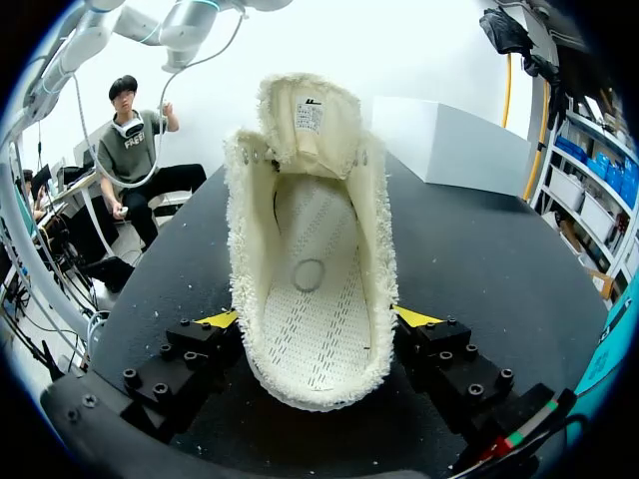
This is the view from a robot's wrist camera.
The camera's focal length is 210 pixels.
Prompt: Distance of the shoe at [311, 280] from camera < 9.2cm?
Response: no

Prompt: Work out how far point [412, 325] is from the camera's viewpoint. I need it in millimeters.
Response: 78

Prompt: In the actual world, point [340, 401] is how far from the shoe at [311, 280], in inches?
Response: 3

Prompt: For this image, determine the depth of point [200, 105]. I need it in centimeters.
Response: 110

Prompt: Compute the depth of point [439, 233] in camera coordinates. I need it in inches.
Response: 8

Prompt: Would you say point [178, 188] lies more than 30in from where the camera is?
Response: yes

